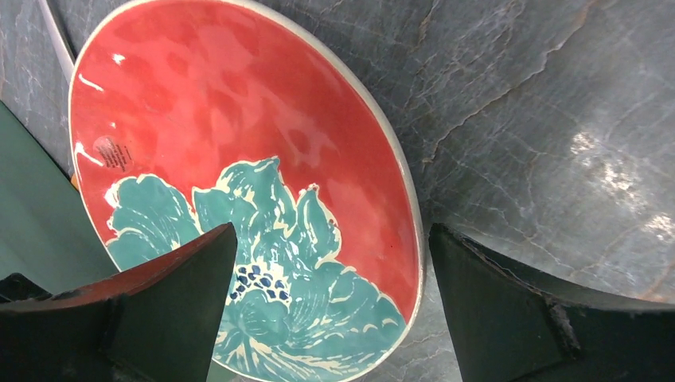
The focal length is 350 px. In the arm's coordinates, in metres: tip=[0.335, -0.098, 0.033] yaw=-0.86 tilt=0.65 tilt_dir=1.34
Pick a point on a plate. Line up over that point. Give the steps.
Plate: at (231, 129)
Where the gripper would land: (342, 220)
Offset right in the image: about -0.060 m
Offset up in the image: about 0.037 m
Image right, in the arm's axes = (cos(yaw), sin(yaw)) = (cos(-0.86), sin(-0.86)) = (0.652, -0.758)
Image up, in the arm's axes = (-sin(yaw), cos(yaw)) = (0.758, 0.652)
Move = offset right * image right + offset up * image up = -0.060 * (0.652, -0.758) + 0.037 * (0.758, 0.652) = (-0.011, 0.070) m
Goal = tip + move = (0.335, -0.098) + (-0.011, 0.070) = (0.324, -0.028) m
Length of the move = sqrt((-0.011)^2 + 0.070^2) = 0.071 m
Already lined up (within 0.02 m)? 0.071 >= 0.02, so no
